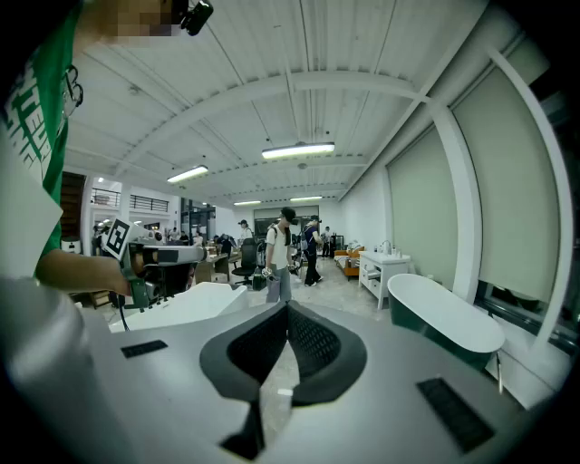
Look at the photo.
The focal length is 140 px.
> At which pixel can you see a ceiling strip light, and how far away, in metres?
(299, 149), 1.93m
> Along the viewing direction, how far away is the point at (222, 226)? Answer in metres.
Estimated at 4.96m.
